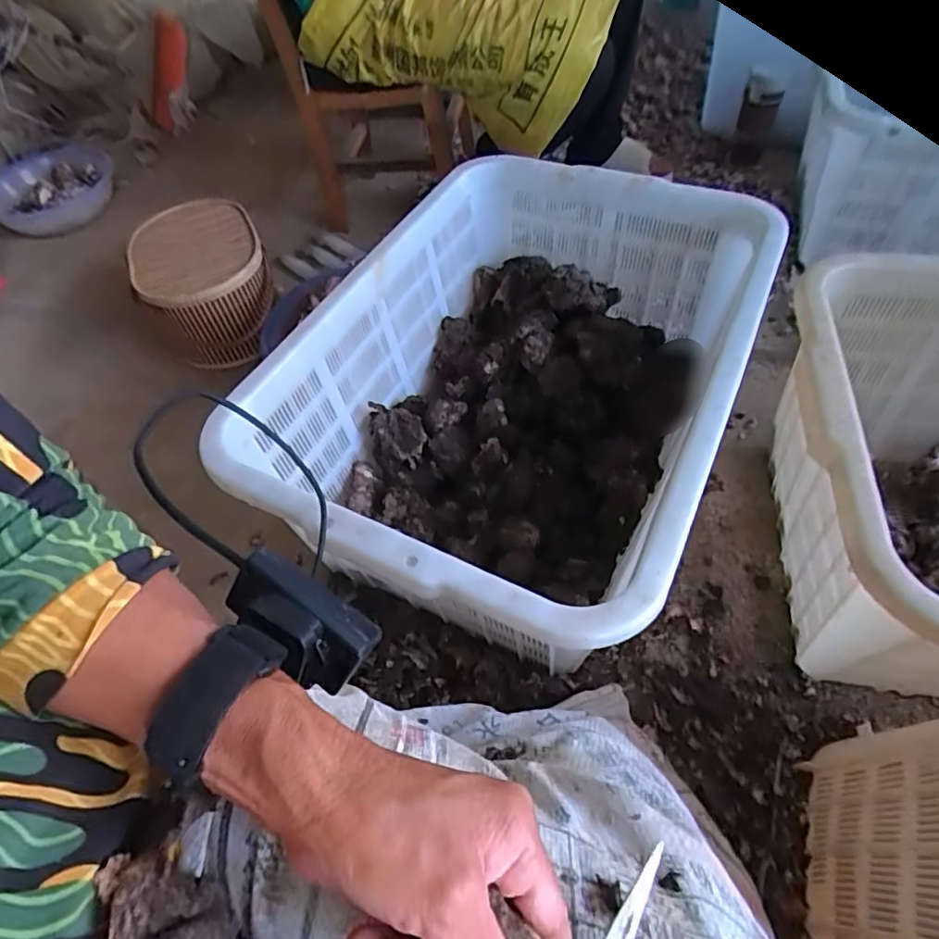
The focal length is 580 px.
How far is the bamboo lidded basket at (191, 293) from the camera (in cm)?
101.9
